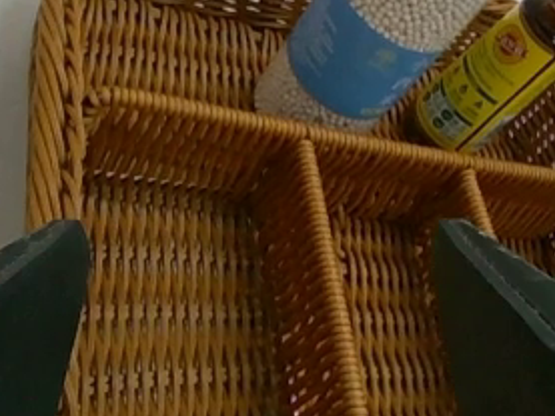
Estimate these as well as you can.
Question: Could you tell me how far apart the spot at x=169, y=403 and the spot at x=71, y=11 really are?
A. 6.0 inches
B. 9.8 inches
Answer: A

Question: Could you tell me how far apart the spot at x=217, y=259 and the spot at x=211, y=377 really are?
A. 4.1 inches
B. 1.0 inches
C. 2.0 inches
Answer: C

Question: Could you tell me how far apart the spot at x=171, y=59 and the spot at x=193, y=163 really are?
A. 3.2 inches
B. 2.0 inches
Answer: A

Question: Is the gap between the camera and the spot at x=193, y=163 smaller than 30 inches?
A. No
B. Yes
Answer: B

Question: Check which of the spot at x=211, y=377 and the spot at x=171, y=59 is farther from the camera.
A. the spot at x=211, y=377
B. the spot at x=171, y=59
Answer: B

